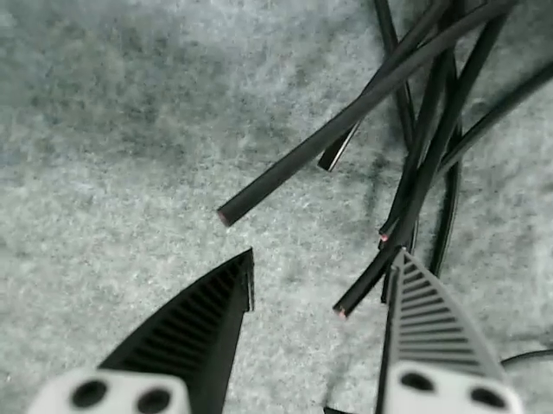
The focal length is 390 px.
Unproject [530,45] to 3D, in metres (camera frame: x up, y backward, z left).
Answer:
(0.055, -0.132, -0.086)

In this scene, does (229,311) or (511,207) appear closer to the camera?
(229,311)

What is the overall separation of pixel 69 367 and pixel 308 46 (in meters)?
0.173

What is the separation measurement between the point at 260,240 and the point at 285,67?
6.6 cm

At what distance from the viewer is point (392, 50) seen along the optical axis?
0.128 metres

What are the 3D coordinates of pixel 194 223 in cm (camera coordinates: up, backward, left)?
(-0.6, -15.3, 3.2)

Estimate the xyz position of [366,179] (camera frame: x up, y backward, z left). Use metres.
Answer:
(0.011, -0.149, -0.034)

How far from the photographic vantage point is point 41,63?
13.4cm

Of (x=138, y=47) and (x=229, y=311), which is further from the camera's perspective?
(x=138, y=47)

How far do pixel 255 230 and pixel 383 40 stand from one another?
8.2 cm

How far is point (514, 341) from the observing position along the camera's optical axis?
0.179m

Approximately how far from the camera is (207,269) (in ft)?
0.526

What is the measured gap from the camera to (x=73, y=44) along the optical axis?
0.131m

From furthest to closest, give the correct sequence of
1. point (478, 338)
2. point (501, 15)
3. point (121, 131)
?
1. point (121, 131)
2. point (501, 15)
3. point (478, 338)

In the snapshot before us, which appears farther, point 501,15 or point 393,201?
point 393,201

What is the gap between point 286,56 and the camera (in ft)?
0.437

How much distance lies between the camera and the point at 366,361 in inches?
7.23

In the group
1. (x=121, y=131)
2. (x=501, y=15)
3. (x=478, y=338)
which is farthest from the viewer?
(x=121, y=131)

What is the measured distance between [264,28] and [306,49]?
1.5 cm

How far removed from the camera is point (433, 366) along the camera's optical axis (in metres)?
0.078

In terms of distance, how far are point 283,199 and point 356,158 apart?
32mm

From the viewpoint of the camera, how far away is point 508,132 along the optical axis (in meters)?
0.143

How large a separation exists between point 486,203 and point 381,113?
5.7cm
